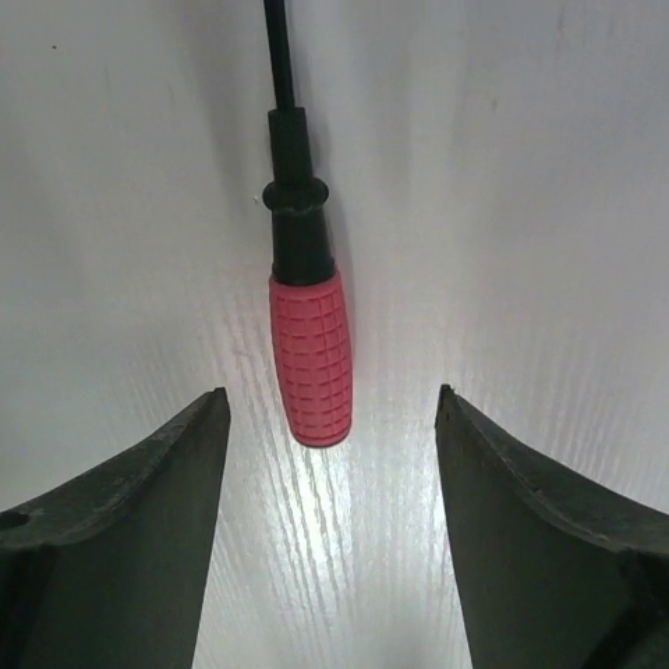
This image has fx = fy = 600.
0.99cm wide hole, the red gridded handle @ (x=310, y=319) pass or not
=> no
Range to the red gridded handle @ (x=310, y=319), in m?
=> around 0.158m
